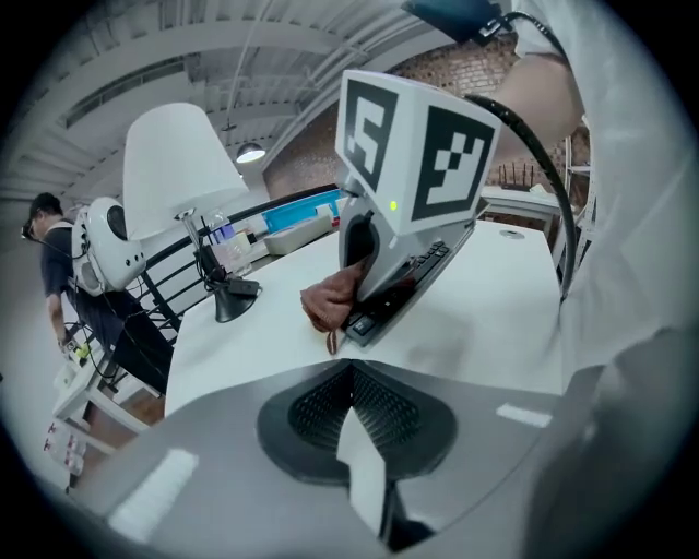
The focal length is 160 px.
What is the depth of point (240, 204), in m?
4.493
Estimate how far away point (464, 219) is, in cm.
8.9
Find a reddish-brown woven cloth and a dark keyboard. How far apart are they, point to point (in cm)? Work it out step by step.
Reddish-brown woven cloth: pixel (326, 301), depth ≈ 16.7 cm
Dark keyboard: pixel (369, 317), depth ≈ 17.8 cm
Gap in the image plane ≈ 5.0 cm
Depth gap = 17.8 − 16.7 = 1.1 cm
Straight-line distance = √(gap in the image plane² + depth gap²) = √(5.0² + 1.1²) = 5.1 cm
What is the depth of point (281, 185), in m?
4.428
